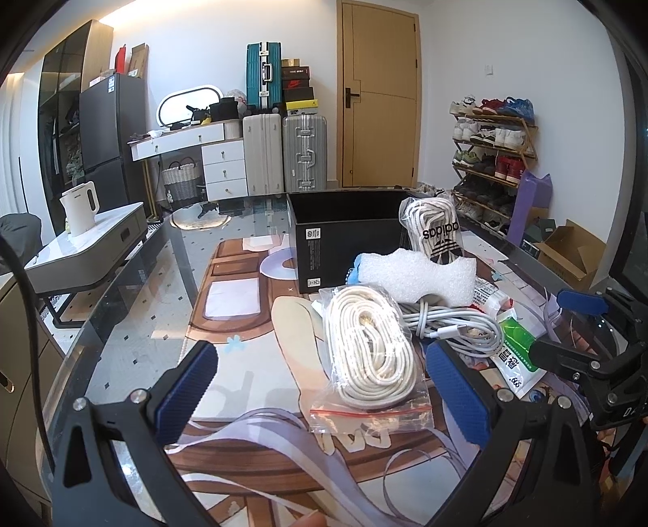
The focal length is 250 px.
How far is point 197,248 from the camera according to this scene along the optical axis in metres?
0.36

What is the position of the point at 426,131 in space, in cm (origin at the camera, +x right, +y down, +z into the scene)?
(109.8, -146.6, 219.2)

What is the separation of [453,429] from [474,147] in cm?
209.2

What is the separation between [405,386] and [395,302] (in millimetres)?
58

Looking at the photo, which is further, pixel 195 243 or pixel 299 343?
pixel 195 243

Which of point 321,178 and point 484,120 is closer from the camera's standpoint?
point 484,120

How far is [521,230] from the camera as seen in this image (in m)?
1.09

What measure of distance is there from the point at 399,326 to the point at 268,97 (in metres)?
1.99

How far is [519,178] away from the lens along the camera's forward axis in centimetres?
107.8

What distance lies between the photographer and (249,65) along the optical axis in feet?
4.44

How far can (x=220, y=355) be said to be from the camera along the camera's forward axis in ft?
0.58

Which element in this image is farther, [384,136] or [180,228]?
[384,136]

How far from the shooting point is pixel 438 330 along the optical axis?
0.17 meters

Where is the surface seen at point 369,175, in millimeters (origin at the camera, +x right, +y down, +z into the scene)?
(487, -990, 2471)

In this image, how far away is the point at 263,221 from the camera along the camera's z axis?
45.3cm

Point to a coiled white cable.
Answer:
(458, 324)

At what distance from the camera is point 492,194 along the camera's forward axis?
4.560 ft

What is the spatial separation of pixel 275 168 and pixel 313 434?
1936mm
